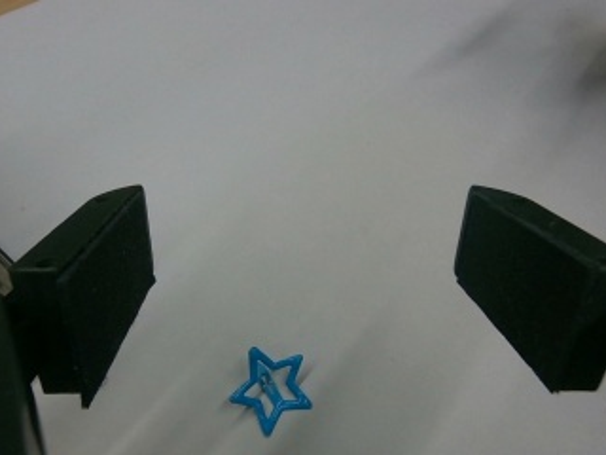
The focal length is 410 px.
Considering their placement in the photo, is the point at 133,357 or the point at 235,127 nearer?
the point at 133,357

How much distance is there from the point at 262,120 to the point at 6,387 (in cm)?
23.2

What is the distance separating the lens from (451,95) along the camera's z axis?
11.04 inches

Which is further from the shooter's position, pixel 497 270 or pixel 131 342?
pixel 131 342

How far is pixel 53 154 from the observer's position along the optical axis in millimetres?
243

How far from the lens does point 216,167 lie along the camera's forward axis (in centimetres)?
23.7

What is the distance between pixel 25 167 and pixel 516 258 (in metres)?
0.26

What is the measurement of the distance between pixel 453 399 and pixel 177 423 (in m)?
0.11

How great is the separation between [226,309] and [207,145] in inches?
4.42

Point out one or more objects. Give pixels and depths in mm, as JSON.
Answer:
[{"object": "small blue star-shaped clip", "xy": [271, 389], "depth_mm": 162}]

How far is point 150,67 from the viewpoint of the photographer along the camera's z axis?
0.30 meters

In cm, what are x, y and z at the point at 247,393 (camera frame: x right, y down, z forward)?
(-2.2, 6.5, 16.1)

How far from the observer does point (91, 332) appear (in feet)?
0.24

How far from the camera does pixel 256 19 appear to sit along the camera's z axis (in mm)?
343

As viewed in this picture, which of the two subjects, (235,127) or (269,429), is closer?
(269,429)

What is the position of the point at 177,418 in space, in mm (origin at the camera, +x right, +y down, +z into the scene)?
(-48, 73, 154)

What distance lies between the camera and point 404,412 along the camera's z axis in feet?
0.52

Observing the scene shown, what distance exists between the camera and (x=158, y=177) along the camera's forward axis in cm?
23.2
